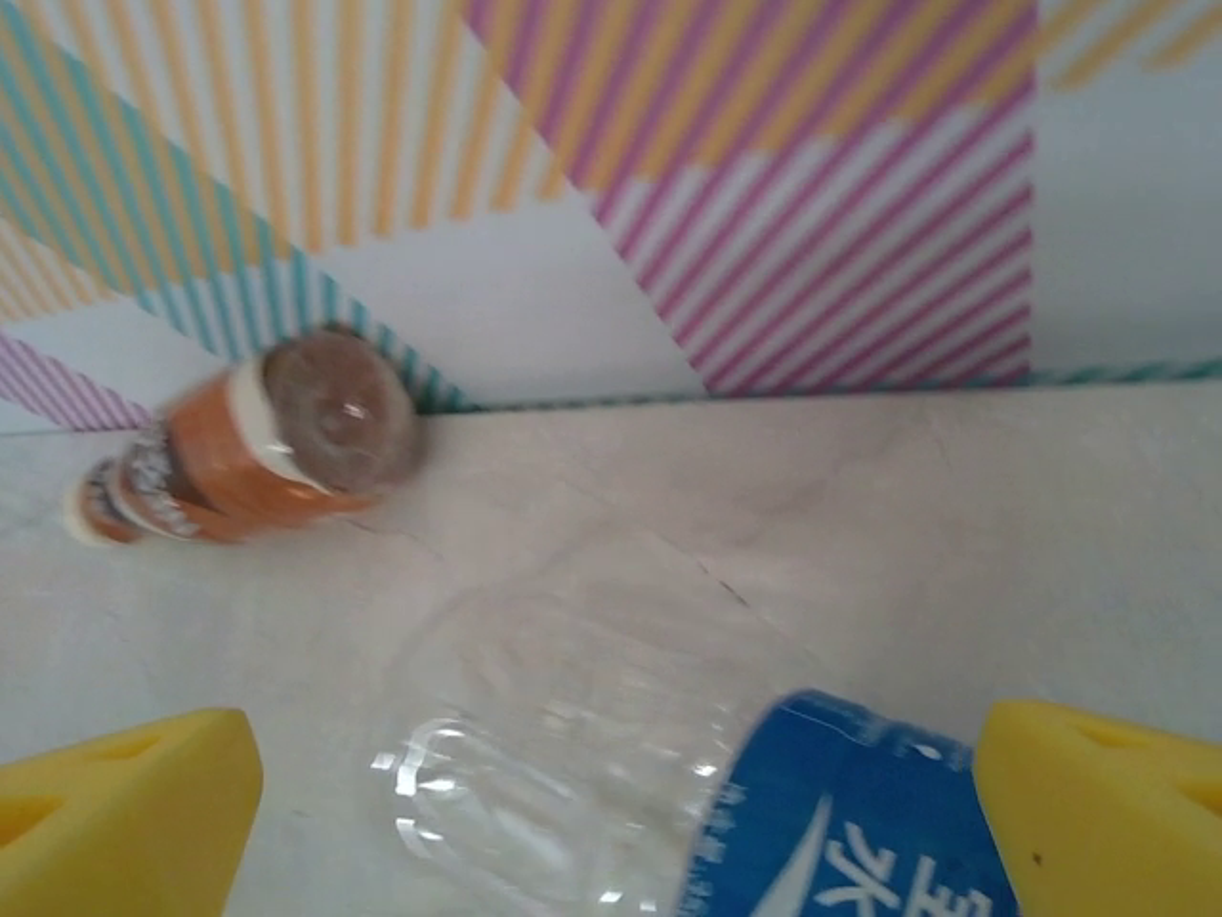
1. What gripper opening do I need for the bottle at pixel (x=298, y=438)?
0.047 m
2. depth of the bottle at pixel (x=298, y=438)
0.214 m
